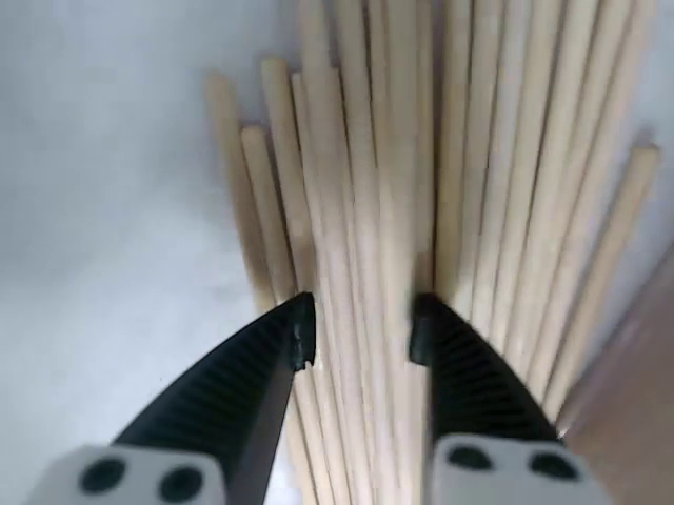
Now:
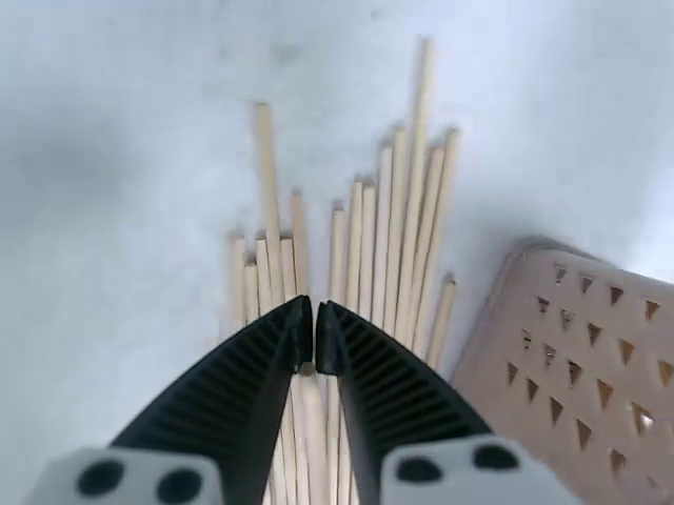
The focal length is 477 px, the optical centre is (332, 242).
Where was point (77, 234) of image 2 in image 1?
out of view
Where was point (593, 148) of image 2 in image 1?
out of view
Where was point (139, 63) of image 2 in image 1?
out of view
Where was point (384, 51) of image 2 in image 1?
out of view
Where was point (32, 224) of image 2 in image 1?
out of view
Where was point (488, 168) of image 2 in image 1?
out of view
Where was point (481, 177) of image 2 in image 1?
out of view
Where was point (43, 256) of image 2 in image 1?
out of view
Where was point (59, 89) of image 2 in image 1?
out of view
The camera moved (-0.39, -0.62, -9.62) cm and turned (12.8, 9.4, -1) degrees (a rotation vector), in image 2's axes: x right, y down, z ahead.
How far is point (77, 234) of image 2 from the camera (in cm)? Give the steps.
Same point in image 1: out of view, so can't triangulate
Depth ≈ 19.7 cm
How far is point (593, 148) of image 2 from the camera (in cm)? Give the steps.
Same point in image 1: out of view, so can't triangulate
Depth ≈ 23.4 cm
